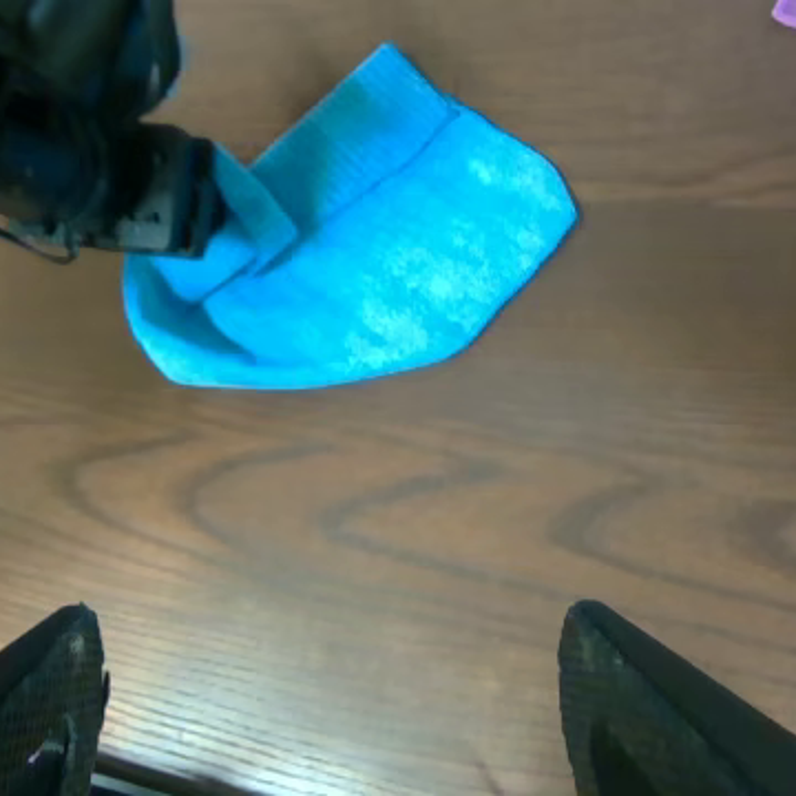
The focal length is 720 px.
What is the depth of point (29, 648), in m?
0.08
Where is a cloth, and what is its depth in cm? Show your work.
Position in the image: (403, 213)
Edges: (218, 386), (470, 110)
Apparent size = sqrt((470 - 218)^2 + (386 - 110)^2) = 374 px
Actual size ≈ 25.6 cm
Distance = focal length * actual size / apparent size = 720 * 25.6 / 374 = 49.3 cm
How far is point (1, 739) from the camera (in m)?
0.07
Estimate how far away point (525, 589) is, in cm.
39.7
